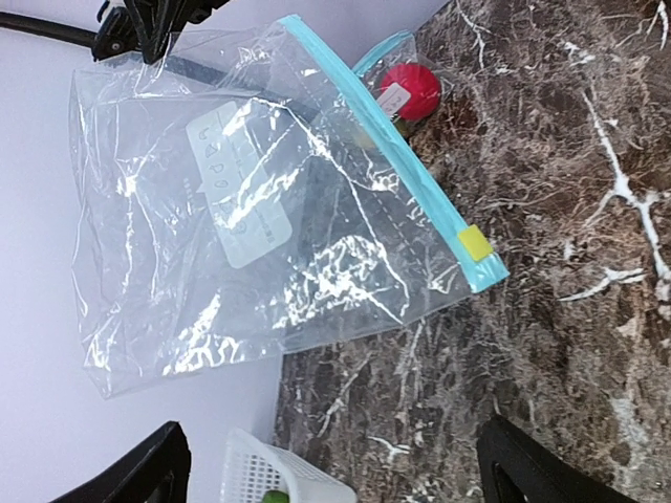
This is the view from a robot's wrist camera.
The surface at (35, 168) lies at roughly 52 cm from the camera.
The surface at (507, 327) lies at roughly 27 cm from the camera.
The surface at (312, 89) lies at roughly 19 cm from the camera.
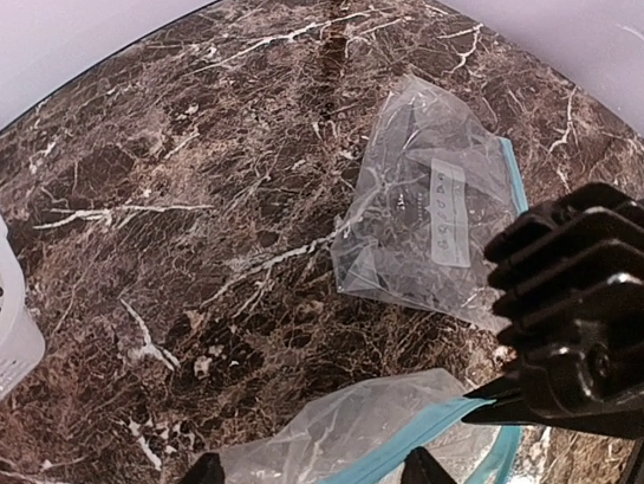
The surface at (304, 98) lies at roughly 40 cm from the camera.
The surface at (522, 318) lies at roughly 5 cm from the camera.
The surface at (589, 37) lies at roughly 48 cm from the camera.
